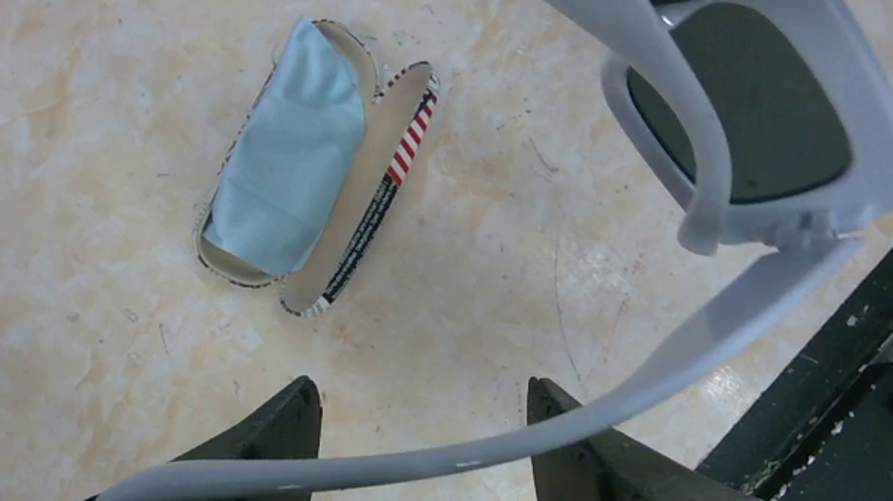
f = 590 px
Depth of the light-blue cloth at (287, 167) from the viewer?
A) 15.3 cm
B) 71.3 cm
C) 33.1 cm
D) 7.1 cm
Answer: C
left shift needed to align gripper with the light-blue cloth at (287, 167)?
A) Yes
B) No
Answer: A
